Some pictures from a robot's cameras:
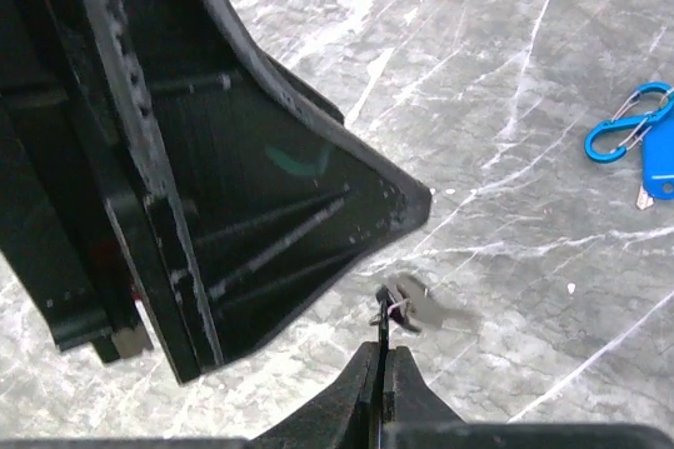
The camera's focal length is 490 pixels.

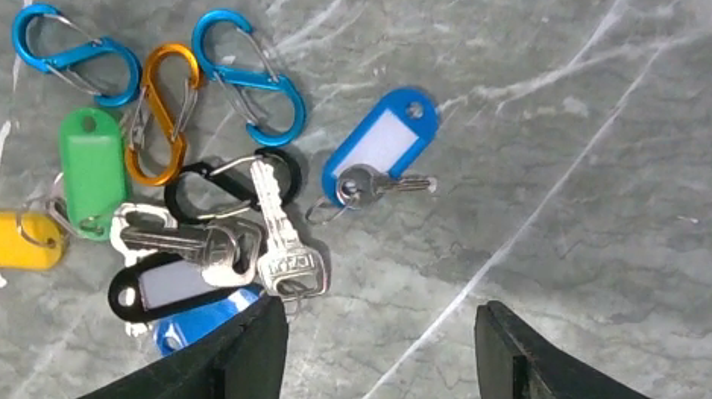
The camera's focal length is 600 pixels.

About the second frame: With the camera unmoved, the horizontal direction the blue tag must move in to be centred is right.
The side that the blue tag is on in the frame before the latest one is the right.
